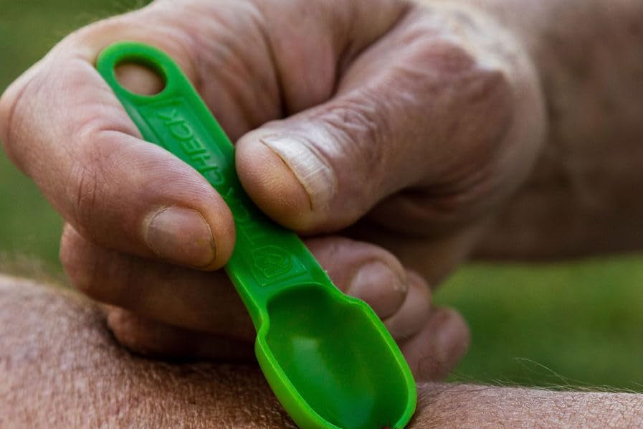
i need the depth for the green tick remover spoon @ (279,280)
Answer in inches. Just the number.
12.0
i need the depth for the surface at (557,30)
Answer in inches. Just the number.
17.8
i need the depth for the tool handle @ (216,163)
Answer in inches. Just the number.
12.5
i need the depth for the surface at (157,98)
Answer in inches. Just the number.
12.8
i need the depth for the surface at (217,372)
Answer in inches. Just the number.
13.1
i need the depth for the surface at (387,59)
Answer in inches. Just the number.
14.4
